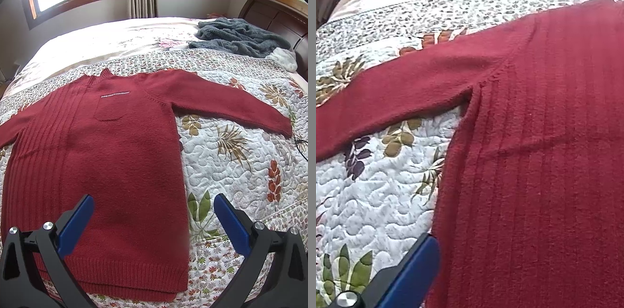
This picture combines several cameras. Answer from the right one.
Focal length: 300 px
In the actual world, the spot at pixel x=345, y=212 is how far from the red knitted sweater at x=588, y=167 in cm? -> 27.2 cm
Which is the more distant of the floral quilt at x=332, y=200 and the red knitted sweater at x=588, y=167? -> the floral quilt
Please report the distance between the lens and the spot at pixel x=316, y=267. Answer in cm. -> 32.1 cm
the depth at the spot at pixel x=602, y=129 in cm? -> 29.4 cm
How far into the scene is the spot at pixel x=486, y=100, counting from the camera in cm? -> 35.8 cm
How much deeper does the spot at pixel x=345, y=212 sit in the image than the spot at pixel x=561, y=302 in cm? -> 10.0 cm
